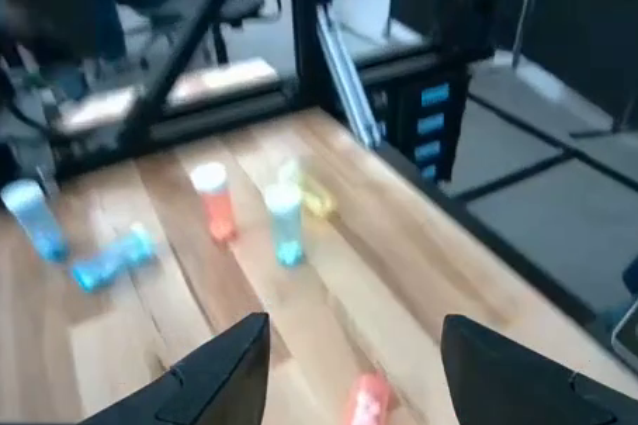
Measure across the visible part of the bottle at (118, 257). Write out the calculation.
Actual span ~ 6.2 cm
Opposite edges: (78, 283), (149, 238)
Span in pixels = sqrt((149 - 78)**2 + (283 - 238)**2) = 84 px
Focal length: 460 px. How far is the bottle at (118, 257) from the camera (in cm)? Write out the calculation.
Depth = focal length * actual span / span in pixels = 460 * 6.2 / 84 = 34.0 cm
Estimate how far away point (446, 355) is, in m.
0.103
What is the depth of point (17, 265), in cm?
37.3
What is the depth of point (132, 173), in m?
0.466
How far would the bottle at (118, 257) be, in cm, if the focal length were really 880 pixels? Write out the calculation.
Depth = focal length * actual span / span in pixels = 880 * 6.2 / 84 = 65.0 cm
